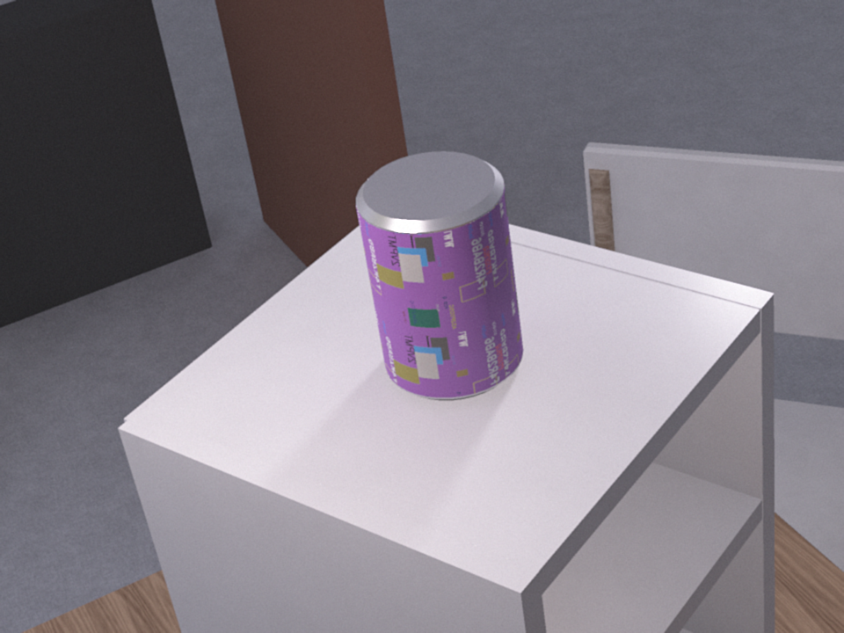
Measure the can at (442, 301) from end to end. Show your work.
Actual span: about 12.6 cm
Endpoints: (425, 153), (454, 399)
Span in pixels = sqrt((454 - 425)^2 + (399 - 153)^2) = 248 px
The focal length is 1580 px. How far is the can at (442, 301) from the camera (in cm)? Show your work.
Depth = focal length * actual span / span in pixels = 1580 * 12.6 / 248 = 80.3 cm
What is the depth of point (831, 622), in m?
1.40
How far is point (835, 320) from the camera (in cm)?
208.2
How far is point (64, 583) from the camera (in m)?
2.77
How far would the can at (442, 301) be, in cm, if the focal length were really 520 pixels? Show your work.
Depth = focal length * actual span / span in pixels = 520 * 12.6 / 248 = 26.4 cm
